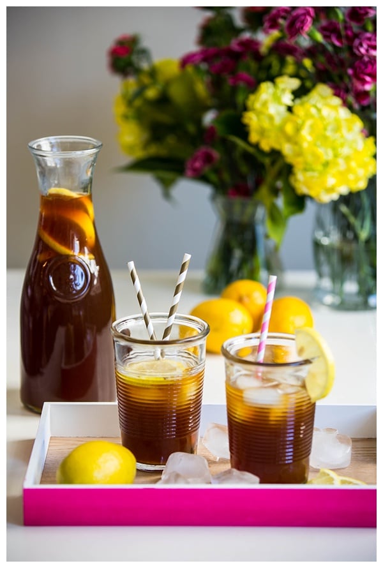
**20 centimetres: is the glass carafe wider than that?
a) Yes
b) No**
b) No

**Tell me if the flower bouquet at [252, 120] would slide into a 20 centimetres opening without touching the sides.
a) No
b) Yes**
a) No

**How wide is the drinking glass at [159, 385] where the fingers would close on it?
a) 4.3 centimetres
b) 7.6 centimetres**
b) 7.6 centimetres

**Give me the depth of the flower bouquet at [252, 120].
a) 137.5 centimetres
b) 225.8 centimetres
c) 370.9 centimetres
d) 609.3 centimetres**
a) 137.5 centimetres

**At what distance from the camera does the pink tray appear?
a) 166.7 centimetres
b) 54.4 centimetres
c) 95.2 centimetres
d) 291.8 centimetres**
c) 95.2 centimetres

